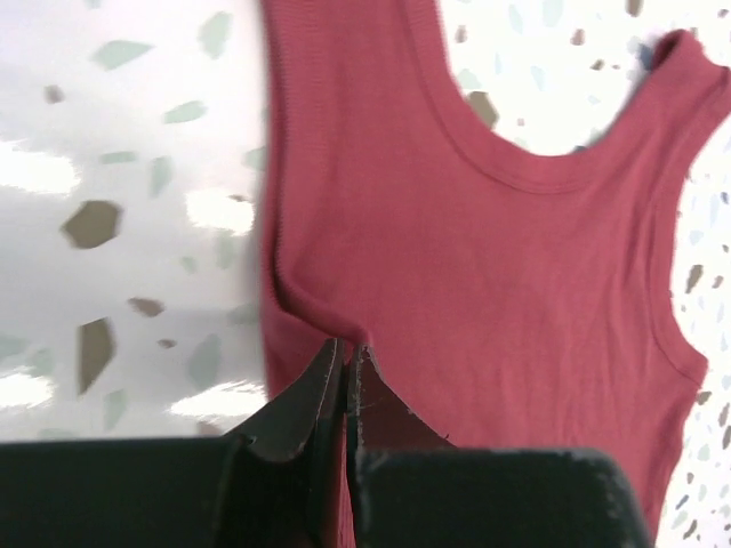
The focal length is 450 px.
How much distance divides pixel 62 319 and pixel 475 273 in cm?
17.5

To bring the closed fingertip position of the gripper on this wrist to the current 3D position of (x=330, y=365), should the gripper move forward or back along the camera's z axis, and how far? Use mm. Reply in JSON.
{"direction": "back", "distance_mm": 32}

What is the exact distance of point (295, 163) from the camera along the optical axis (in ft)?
0.577

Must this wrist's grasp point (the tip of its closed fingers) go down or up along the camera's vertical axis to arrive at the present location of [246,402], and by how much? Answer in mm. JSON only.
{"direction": "down", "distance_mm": 27}

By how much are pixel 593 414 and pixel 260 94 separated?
26.5 cm

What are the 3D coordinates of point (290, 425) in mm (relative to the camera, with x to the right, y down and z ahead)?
(-15, 27, 80)

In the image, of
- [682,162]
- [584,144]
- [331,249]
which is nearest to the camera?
[331,249]

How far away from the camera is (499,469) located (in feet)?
0.105

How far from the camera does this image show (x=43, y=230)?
14.4 cm

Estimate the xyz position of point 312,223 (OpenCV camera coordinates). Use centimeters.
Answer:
(-2.5, -2.2, 18.3)

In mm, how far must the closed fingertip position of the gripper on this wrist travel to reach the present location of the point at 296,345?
37

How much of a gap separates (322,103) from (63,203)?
99 mm

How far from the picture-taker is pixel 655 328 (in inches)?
11.61

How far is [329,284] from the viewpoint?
191mm

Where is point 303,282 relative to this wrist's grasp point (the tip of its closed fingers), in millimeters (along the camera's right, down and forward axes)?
(-21, -22, 37)

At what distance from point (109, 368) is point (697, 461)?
0.415 meters

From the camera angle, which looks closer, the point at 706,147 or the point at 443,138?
the point at 443,138

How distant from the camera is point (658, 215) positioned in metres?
0.282

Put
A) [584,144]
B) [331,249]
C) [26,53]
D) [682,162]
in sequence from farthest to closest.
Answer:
1. [682,162]
2. [584,144]
3. [331,249]
4. [26,53]

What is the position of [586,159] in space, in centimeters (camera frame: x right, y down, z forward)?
(12.0, -6.7, 24.8)

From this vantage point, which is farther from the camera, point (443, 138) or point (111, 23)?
point (443, 138)

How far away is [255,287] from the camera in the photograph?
177mm

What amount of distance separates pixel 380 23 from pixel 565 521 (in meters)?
0.198

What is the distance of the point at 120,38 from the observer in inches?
5.78

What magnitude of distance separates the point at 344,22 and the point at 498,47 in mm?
82

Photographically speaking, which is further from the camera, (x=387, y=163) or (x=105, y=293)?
(x=387, y=163)

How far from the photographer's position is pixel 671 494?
33.7 centimetres
